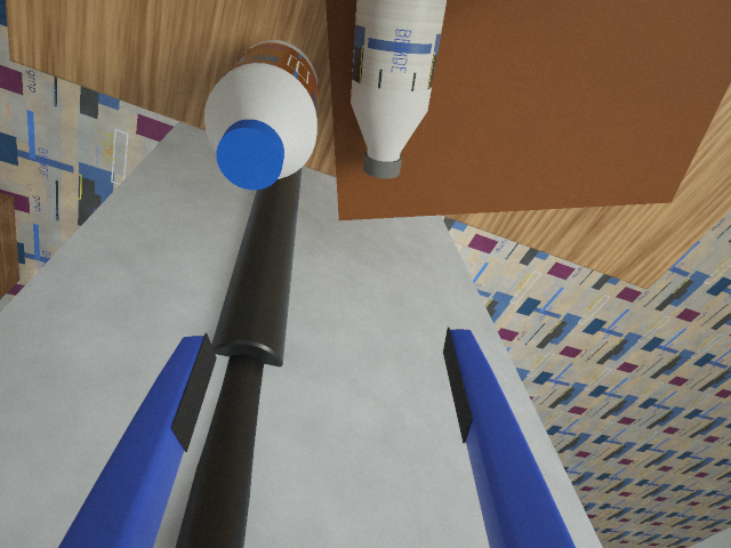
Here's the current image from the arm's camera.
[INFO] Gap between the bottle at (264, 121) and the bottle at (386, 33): 0.024 metres
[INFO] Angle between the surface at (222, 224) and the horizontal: 90 deg
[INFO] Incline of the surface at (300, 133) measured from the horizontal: 60 deg
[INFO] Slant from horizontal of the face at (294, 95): 61 deg
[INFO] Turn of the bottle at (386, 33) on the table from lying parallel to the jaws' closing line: 85 deg
